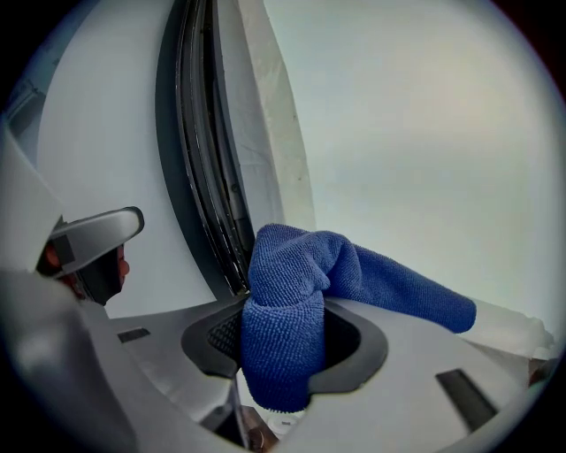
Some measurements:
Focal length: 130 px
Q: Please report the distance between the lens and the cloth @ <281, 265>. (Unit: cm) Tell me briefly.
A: Somewhere near 8.4 cm.
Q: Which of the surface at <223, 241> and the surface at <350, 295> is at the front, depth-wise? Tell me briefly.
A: The surface at <350, 295>, it seems.
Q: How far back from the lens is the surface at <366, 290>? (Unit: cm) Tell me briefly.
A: Depth: 8.7 cm.
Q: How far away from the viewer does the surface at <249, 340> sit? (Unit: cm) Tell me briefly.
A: Somewhere near 6.4 cm.
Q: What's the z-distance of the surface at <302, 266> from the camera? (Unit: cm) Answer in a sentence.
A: It's roughly 8.6 cm from the lens.
